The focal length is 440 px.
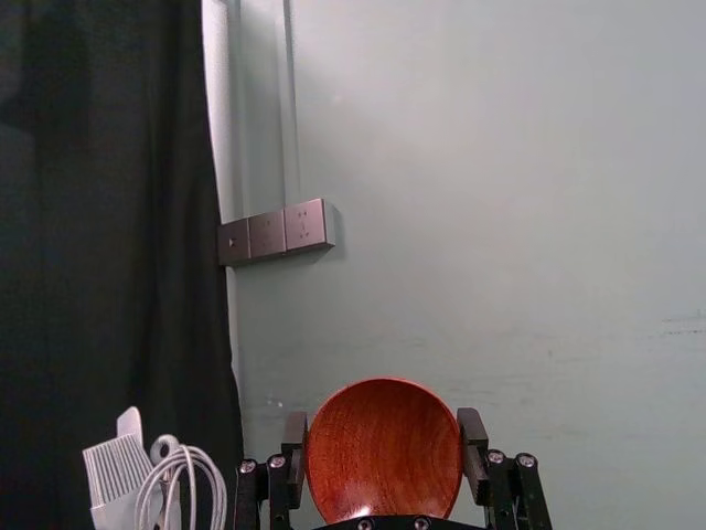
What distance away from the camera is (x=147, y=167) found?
0.84 metres

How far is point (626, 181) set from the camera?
0.61 m

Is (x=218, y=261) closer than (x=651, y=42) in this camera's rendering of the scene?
No

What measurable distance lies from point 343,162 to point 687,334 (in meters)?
0.60

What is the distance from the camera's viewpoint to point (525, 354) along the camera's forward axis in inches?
25.54

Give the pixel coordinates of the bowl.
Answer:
(384,446)

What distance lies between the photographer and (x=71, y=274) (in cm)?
72.5

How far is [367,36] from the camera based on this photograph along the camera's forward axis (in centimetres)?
82.4

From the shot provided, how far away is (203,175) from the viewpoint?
2.984 feet

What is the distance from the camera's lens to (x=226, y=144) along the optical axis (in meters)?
0.94

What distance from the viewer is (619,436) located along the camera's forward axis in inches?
23.01

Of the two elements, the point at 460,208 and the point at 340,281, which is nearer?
the point at 460,208

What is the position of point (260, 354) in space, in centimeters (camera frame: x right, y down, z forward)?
(-18.2, 17.8, 86.9)

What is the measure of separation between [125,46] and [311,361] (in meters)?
0.72

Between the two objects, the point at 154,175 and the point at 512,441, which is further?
the point at 154,175

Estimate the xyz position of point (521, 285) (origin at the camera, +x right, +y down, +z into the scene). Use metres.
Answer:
(0.259, 0.030, 0.662)

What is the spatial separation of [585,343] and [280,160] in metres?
0.64

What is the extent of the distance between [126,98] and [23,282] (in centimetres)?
39.0
